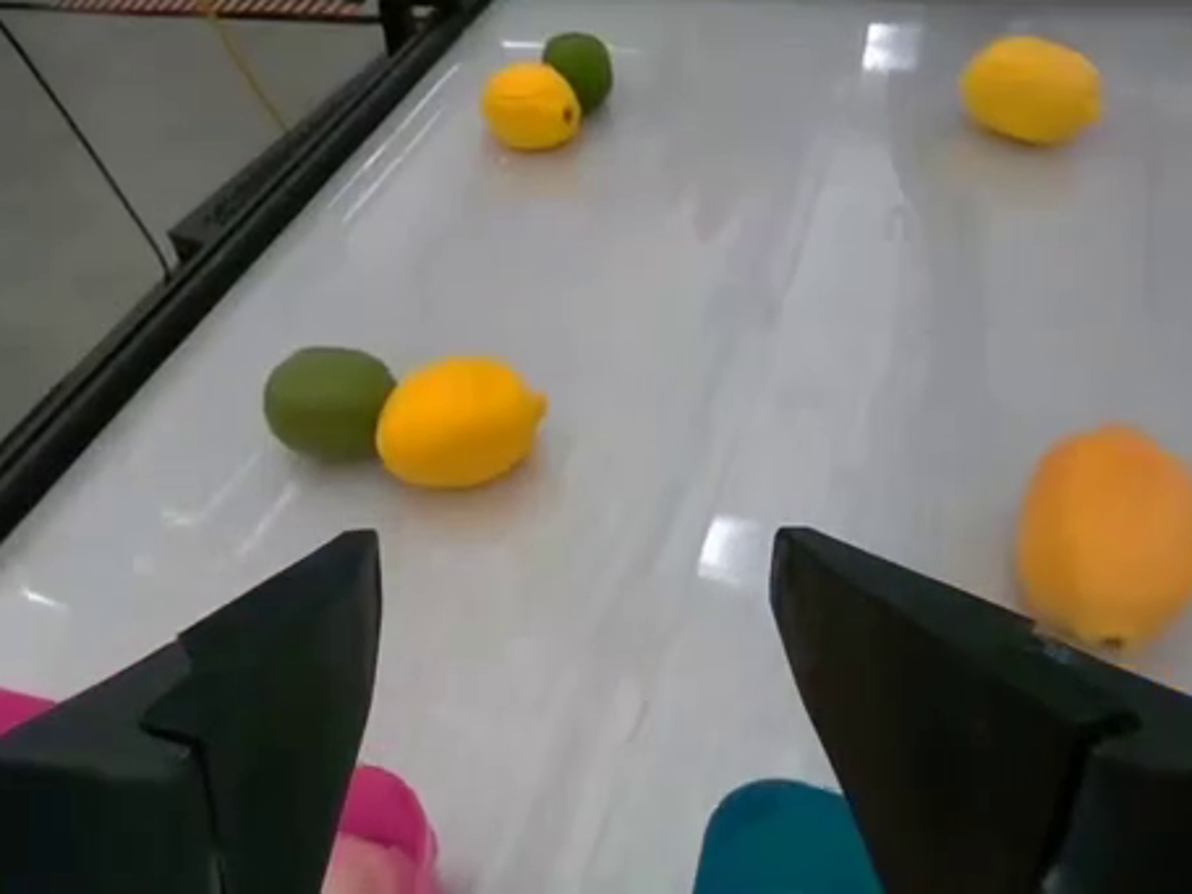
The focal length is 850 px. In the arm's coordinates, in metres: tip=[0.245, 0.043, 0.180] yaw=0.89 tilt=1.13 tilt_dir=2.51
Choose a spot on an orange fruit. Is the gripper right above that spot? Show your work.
Orange fruit: pixel (1112, 524)
Where the gripper would land: below the image
Offset right in the image ≈ 0.165 m
Offset up in the image ≈ 0.096 m
Image right, in the arm's axes = (cos(yaw), sin(yaw)) = (cos(0.89), sin(0.89)) = (0.629, 0.777)
Image up, in the arm's axes = (-sin(yaw), cos(yaw)) = (-0.777, 0.629)
Move = offset right × image right + offset up × image up = 0.165 × (0.629, 0.777) + 0.096 × (-0.777, 0.629) = (0.029, 0.189) m
New position = tip + move = (0.245, 0.043) + (0.029, 0.189) = (0.274, 0.232) m
Distance to move = √(0.029² + 0.189²) = 0.191 m
Lined up (within 0.02 m)? 0.191 ≥ 0.02, so no
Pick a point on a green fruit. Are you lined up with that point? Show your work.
Green fruit: pixel (328, 388)
Where the gripper would land: below the image
Offset right in the image ≈ -0.098 m
Offset up in the image ≈ 0.204 m
Image right, in the arm's axes = (cos(yaw), sin(yaw)) = (cos(0.89), sin(0.89)) = (0.629, 0.777)
Image up, in the arm's axes = (-sin(yaw), cos(yaw)) = (-0.777, 0.629)
Move = offset right × image right + offset up × image up = -0.098 × (0.629, 0.777) + 0.204 × (-0.777, 0.629) = (-0.220, 0.052) m
New position = tip + move = (0.245, 0.043) + (-0.220, 0.052) = (0.025, 0.095) m
Distance to move = √((-0.220)² + 0.052²) = 0.226 m
Lined up (within 0.02 m)? 0.226 ≥ 0.02, so no
